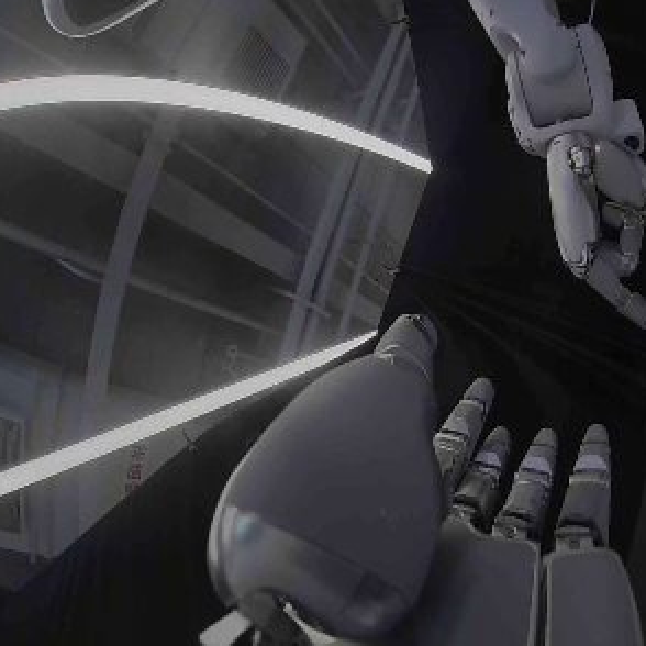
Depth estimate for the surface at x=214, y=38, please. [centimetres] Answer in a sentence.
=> The depth of the surface at x=214, y=38 is 186.2 centimetres.
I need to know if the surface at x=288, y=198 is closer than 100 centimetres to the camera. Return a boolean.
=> false
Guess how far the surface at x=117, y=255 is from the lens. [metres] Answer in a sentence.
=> The surface at x=117, y=255 is at a depth of 1.649 metres.
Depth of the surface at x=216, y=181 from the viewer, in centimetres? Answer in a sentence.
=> From where the picture was taken, the surface at x=216, y=181 is about 208.9 centimetres away.
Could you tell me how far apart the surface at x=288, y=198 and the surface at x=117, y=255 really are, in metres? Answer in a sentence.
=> A string stretched from the surface at x=288, y=198 to the surface at x=117, y=255 would measure 1.364 metres.
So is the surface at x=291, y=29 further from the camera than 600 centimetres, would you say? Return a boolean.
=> false
